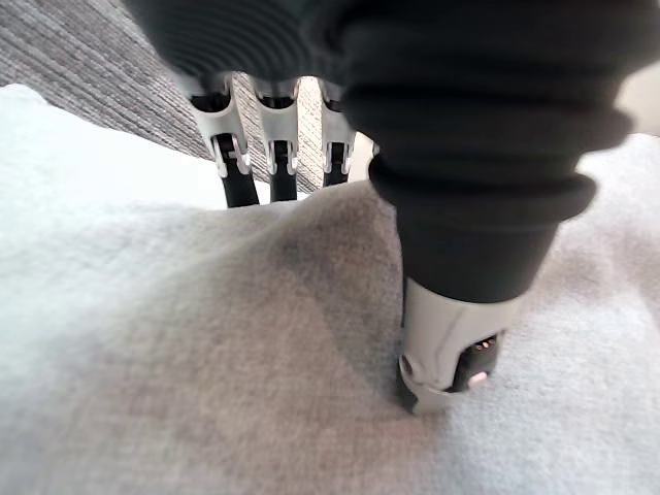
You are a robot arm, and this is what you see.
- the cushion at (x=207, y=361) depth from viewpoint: 8.8 cm.
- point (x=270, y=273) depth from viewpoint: 9.5 cm.
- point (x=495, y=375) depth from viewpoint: 10.4 cm.
